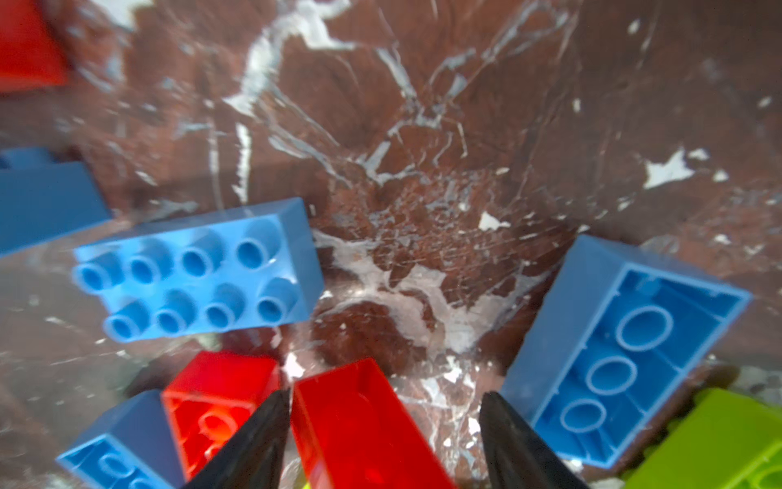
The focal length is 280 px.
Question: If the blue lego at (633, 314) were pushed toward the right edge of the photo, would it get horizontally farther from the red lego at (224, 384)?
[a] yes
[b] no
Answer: a

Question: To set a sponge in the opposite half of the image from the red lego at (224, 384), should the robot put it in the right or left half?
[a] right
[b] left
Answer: a

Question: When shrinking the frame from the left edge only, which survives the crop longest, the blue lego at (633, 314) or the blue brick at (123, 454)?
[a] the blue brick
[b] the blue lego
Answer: b

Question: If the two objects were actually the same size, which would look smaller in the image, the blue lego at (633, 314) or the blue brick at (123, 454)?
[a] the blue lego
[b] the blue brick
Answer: b

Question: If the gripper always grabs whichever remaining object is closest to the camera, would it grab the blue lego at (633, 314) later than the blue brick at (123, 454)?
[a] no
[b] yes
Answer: a

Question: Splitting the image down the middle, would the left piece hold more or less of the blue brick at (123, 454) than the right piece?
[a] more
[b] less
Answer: a

